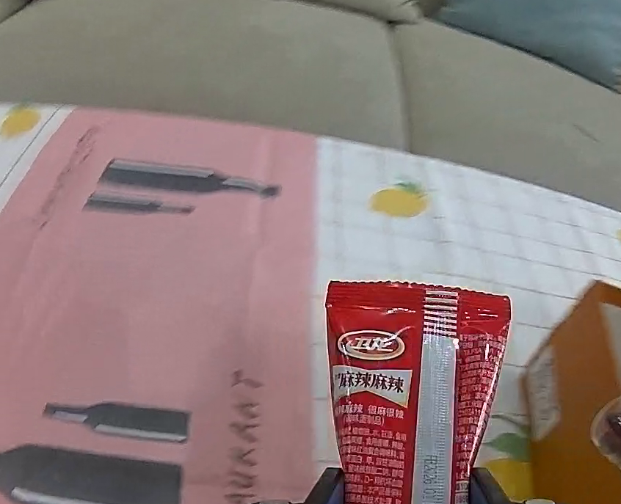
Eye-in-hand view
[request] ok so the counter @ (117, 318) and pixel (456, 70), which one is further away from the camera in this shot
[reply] pixel (456, 70)
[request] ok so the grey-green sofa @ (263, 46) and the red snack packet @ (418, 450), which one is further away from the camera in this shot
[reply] the grey-green sofa
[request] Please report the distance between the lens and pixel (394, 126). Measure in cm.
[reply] about 71.9 cm
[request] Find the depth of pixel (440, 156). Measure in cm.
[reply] about 69.0 cm
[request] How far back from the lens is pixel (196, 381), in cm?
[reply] about 36.1 cm
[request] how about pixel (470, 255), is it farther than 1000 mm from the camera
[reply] no
